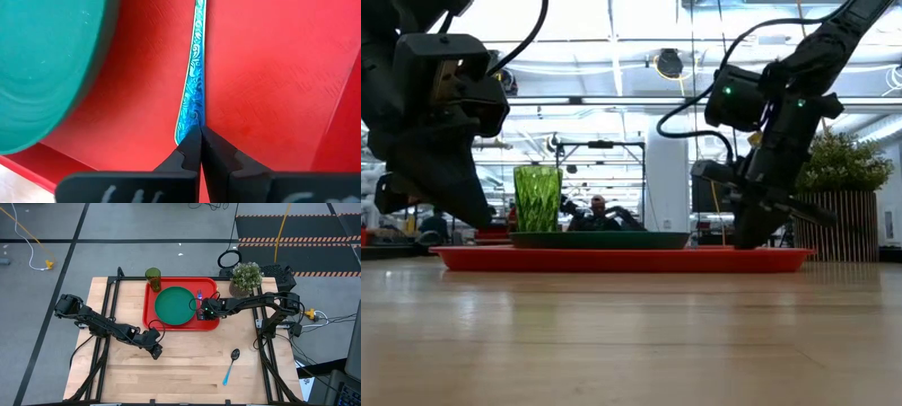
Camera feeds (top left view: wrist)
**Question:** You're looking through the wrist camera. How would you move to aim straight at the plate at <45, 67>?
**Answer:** Left 123 millimetres, then up 29 millimetres.

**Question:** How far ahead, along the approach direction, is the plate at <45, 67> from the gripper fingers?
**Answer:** About 55 millimetres.

